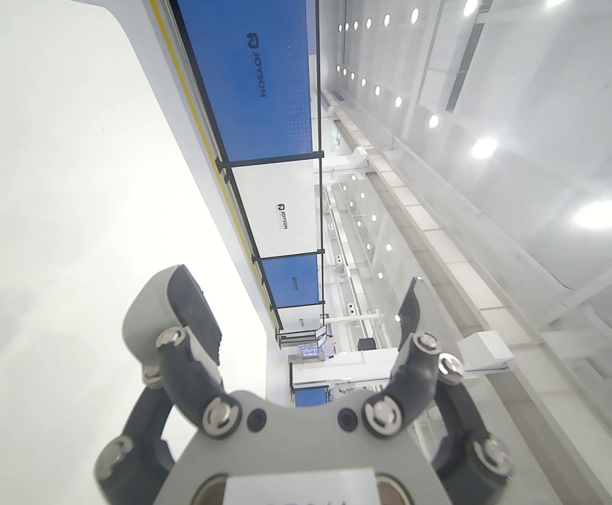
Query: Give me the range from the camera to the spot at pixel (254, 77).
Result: roughly 182.6 centimetres
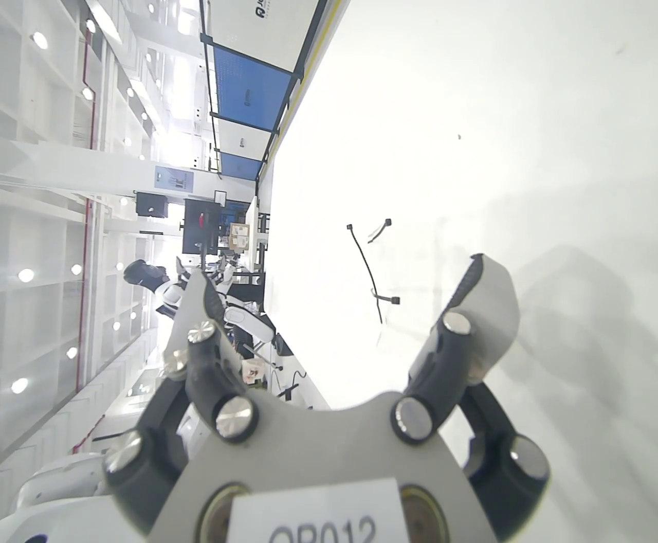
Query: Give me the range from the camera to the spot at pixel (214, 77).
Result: roughly 290.2 centimetres
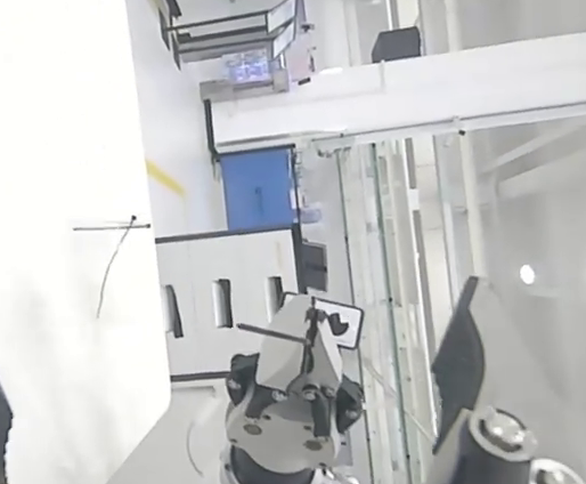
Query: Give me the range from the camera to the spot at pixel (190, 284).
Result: roughly 140.1 centimetres
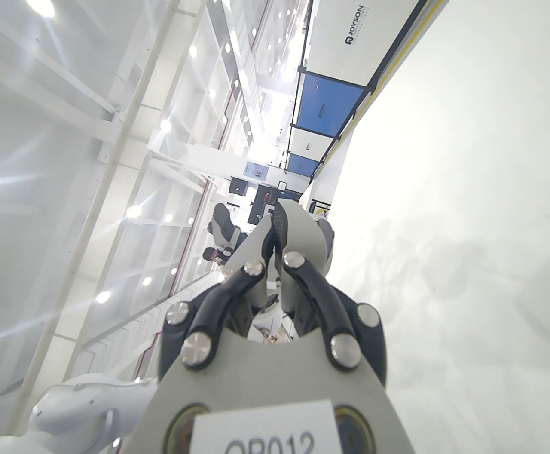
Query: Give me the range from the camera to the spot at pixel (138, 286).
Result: roughly 706.2 centimetres
